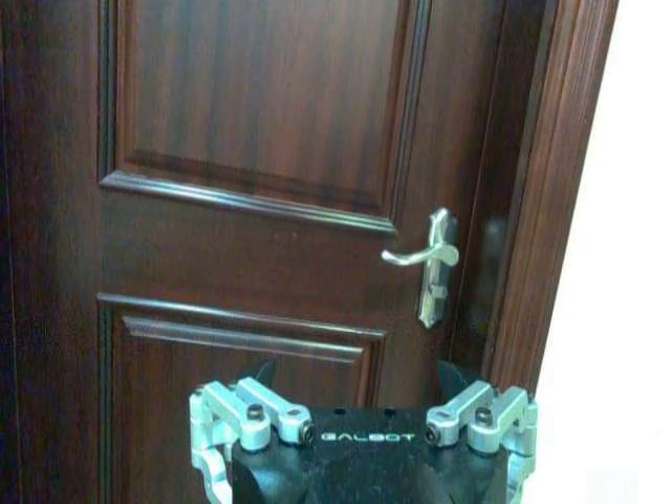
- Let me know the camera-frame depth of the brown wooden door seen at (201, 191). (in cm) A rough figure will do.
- about 49 cm
